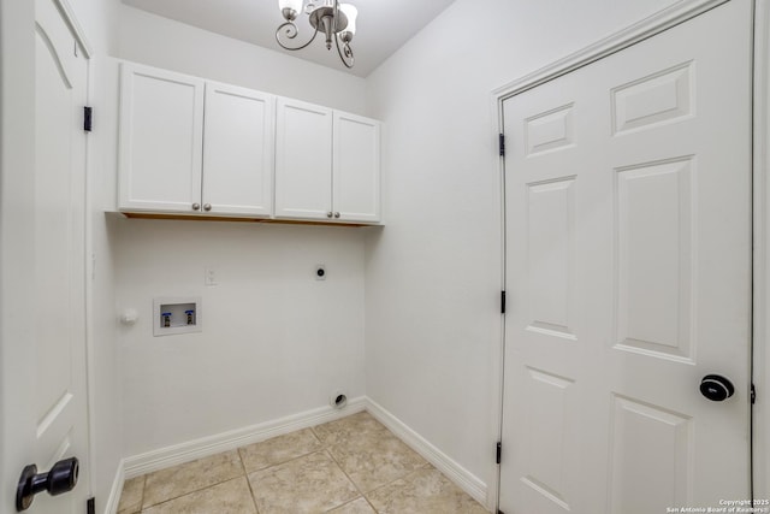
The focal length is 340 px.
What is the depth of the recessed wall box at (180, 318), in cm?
218.2
